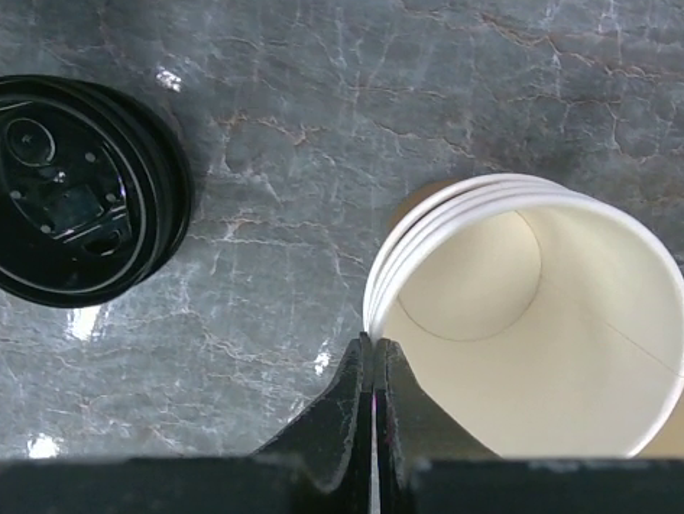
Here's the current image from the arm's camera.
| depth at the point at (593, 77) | 24.9 centimetres |
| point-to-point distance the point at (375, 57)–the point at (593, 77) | 9.9 centimetres |
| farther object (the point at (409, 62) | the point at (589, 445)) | the point at (409, 62) |
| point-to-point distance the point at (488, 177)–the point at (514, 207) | 3.0 centimetres |
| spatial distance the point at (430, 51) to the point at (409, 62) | 1.0 centimetres |
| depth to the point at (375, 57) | 25.2 centimetres |
